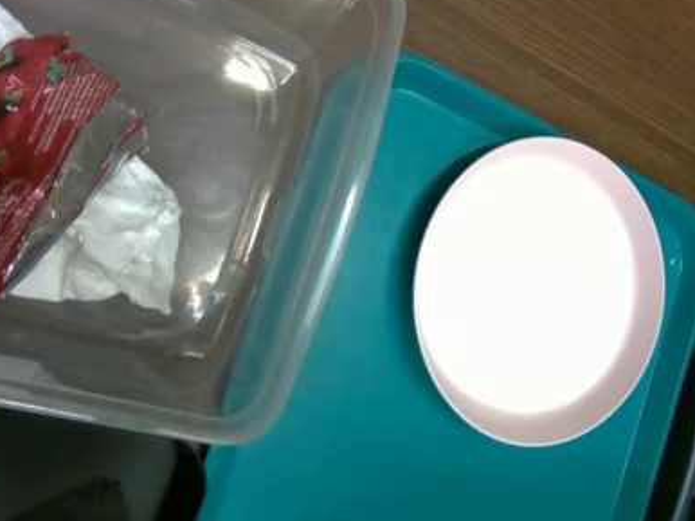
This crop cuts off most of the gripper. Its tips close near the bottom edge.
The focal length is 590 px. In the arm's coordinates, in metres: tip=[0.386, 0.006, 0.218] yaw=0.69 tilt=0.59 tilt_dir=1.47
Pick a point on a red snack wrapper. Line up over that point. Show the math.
Red snack wrapper: at (45, 134)
Where the gripper would land: (257, 373)
Gap right in the picture: about -0.069 m
Gap up in the picture: about 0.086 m
Picture right, in the arm's axes = (cos(yaw), sin(yaw)) = (cos(0.69), sin(0.69)) = (0.771, 0.637)
Picture up, in the arm's axes = (-sin(yaw), cos(yaw)) = (-0.637, 0.771)
Move = gap right * picture right + gap up * picture up = -0.069 * (0.771, 0.637) + 0.086 * (-0.637, 0.771) = (-0.108, 0.022) m
Goal = tip + move = (0.386, 0.006) + (-0.108, 0.022) = (0.278, 0.028) m
Length of the move = sqrt((-0.108)^2 + 0.022^2) = 0.110 m
Lined up to begin with (within 0.02 m)? 0.110 >= 0.02, so no
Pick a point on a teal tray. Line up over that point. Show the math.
Teal tray: at (370, 487)
Where the gripper would land: (257, 373)
Gap right in the picture: about 0.082 m
Gap up in the picture: about -0.089 m
Picture right, in the arm's axes = (cos(yaw), sin(yaw)) = (cos(0.69), sin(0.69)) = (0.771, 0.637)
Picture up, in the arm's axes = (-sin(yaw), cos(yaw)) = (-0.637, 0.771)
Move = gap right * picture right + gap up * picture up = 0.082 * (0.771, 0.637) + (-0.089) * (-0.637, 0.771) = (0.120, -0.016) m
Goal = tip + move = (0.386, 0.006) + (0.120, -0.016) = (0.506, -0.010) m
Length of the move = sqrt(0.120^2 + (-0.016)^2) = 0.121 m
Lined up to begin with (within 0.02 m)? 0.121 >= 0.02, so no
